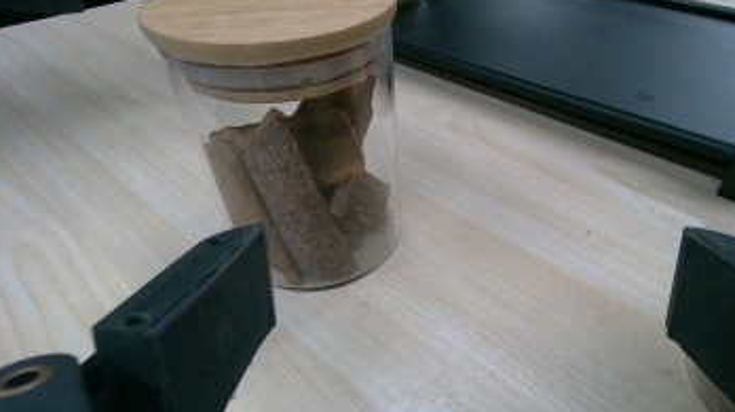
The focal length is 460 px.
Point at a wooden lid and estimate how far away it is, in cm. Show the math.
Position in the image: (281, 15)
Edge pixels: (142, 29), (392, 4)
Apparent size = √((392 − 142)² + (29 − 4)²) = 251 px
Actual size ≈ 6.0 cm
Distance from the camera = focal length × actual size ÷ apparent size = 460 × 6.0 ÷ 251 = 11.0 cm
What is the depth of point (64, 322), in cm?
15.0
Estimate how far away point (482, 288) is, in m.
0.16
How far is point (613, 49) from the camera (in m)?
0.29
